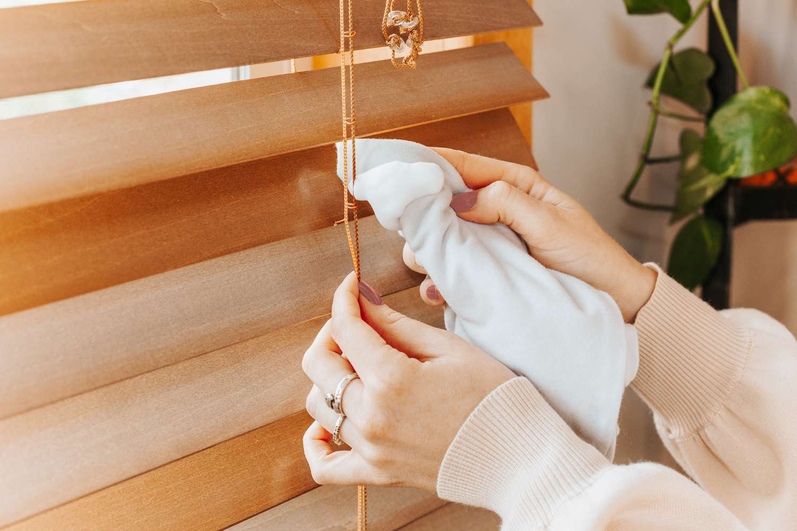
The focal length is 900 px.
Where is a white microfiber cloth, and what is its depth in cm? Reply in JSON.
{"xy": [505, 289], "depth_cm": 40.7}
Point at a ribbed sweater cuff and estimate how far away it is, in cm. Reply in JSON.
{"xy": [685, 356], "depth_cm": 50.9}
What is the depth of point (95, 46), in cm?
37.2
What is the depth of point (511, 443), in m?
0.42
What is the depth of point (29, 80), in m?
0.36
